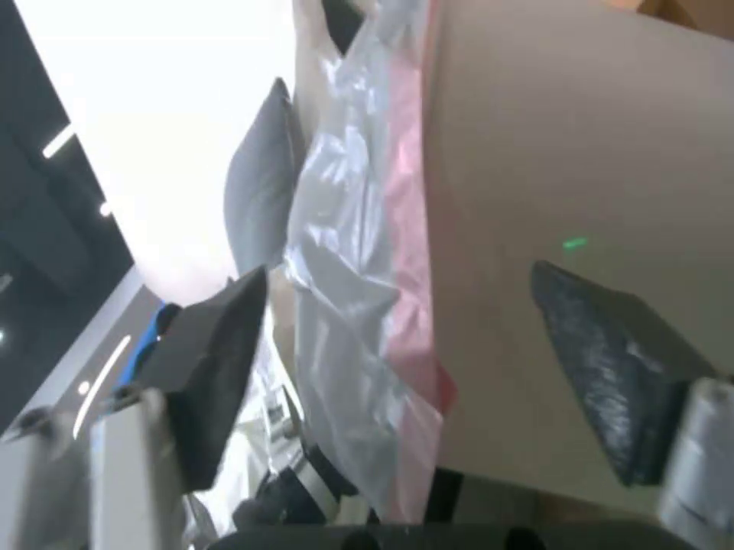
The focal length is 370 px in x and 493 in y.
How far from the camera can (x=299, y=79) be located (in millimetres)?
824

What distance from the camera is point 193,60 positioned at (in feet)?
3.714

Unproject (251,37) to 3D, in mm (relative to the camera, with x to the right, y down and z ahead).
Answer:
(-317, -481, 997)

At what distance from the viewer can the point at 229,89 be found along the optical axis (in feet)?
3.775

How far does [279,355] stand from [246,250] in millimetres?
407

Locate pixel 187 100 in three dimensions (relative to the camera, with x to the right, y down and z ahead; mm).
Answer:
(-615, -445, 1255)

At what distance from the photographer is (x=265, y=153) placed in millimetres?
786

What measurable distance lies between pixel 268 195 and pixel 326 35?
309mm

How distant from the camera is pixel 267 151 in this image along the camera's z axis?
30.96 inches

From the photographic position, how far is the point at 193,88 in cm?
121.1

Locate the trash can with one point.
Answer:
[582,190]

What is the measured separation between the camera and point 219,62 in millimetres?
1097

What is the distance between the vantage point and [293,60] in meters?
0.822
